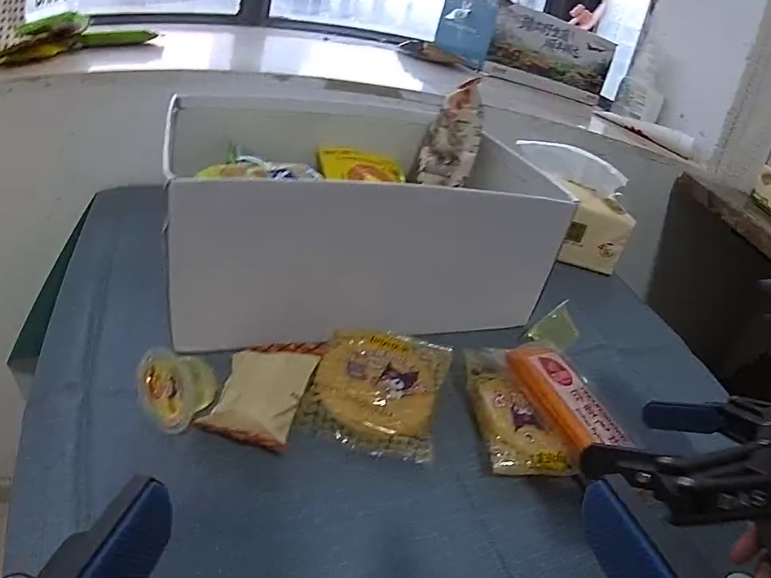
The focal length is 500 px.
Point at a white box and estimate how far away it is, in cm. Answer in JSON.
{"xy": [356, 250], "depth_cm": 30.6}
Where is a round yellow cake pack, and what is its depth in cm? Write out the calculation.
Position in the image: (381, 392)
Opposite edges: (314, 379), (436, 405)
Span in pixels = sqrt((436 - 314)^2 + (405 - 379)^2) = 125 px
Actual span ≈ 7.6 cm
Depth = focal length * actual span / span in pixels = 500 * 7.6 / 125 = 30.4 cm
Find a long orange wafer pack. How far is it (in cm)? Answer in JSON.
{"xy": [561, 392], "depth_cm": 31.0}
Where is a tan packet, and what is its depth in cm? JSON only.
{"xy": [260, 396], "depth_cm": 27.1}
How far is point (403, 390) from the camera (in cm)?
30.3
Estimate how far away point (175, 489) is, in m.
0.23
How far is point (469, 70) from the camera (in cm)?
81.8
